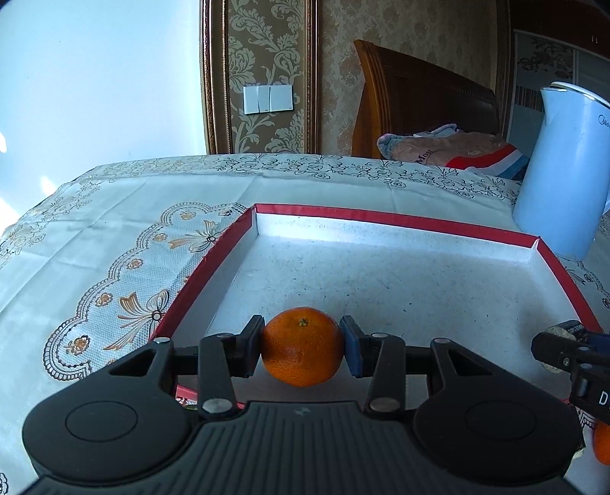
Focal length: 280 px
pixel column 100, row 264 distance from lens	25 centimeters
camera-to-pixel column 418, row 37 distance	110 centimeters
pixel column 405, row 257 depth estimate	26 centimeters
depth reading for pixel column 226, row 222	32 centimeters
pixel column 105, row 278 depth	23 centimeters
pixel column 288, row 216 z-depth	28 centimeters
